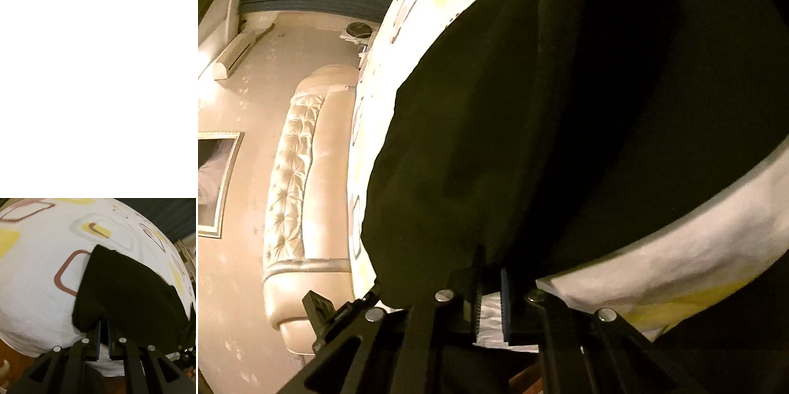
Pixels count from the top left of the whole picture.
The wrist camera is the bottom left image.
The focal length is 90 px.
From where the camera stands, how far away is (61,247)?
13.7cm

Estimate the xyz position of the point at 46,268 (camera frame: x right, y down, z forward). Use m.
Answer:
(-0.074, -0.039, 0.113)

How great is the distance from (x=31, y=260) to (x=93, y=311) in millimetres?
120

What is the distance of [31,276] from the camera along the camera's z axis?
0.330ft

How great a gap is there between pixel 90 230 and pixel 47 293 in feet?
0.600

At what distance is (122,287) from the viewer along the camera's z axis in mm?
143

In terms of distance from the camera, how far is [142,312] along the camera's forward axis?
0.144 meters

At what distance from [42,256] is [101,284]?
103 mm

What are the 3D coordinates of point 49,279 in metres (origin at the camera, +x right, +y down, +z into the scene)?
(-0.066, -0.022, 0.111)

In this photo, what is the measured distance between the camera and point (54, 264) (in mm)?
121

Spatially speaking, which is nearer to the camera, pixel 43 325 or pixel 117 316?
pixel 43 325

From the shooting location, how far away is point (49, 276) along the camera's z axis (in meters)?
0.112

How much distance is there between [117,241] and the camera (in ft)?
0.693

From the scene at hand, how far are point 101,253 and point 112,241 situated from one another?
8.2 centimetres

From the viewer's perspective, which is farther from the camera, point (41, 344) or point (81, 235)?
point (81, 235)

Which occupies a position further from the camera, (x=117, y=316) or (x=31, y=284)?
(x=117, y=316)

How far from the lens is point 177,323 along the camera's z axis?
195 millimetres

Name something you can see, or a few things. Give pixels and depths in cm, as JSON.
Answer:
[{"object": "round silver pin", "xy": [85, 340], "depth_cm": 7.3}]
